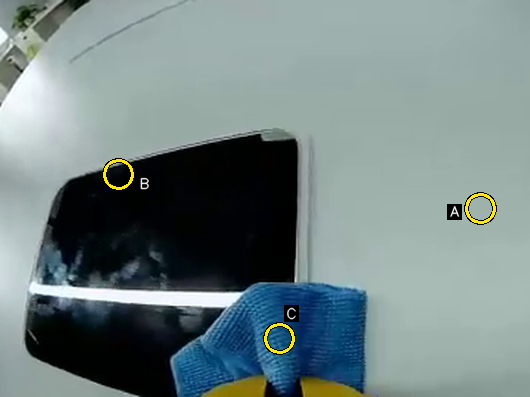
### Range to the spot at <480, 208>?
Maybe 135 mm.

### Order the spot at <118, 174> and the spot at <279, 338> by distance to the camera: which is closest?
The spot at <279, 338>.

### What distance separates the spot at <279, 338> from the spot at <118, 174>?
Roughly 185 mm.

